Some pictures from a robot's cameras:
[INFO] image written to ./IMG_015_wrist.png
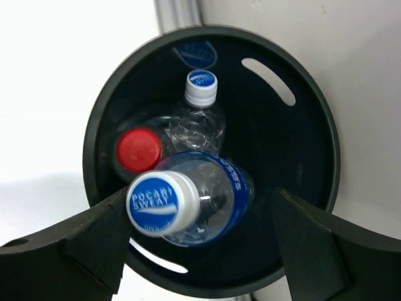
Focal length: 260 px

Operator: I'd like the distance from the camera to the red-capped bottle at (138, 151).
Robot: 186 mm
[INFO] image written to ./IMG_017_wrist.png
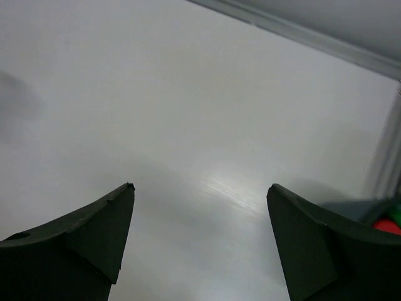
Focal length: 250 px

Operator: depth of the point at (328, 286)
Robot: 79 mm
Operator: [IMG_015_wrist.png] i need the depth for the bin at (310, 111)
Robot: 220 mm
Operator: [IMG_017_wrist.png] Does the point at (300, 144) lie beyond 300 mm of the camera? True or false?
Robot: True
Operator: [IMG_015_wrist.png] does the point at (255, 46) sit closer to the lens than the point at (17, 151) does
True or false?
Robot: True
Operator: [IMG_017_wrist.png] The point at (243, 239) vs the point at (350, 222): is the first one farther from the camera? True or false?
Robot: True
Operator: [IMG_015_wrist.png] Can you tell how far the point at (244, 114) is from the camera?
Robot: 283 mm
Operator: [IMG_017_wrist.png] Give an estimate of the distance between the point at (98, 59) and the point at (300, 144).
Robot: 499 mm
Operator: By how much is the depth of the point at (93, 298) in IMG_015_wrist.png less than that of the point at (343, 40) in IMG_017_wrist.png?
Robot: 477 mm
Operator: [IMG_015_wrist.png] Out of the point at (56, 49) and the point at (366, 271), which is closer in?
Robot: The point at (366, 271)
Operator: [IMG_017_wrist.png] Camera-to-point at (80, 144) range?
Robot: 542 mm
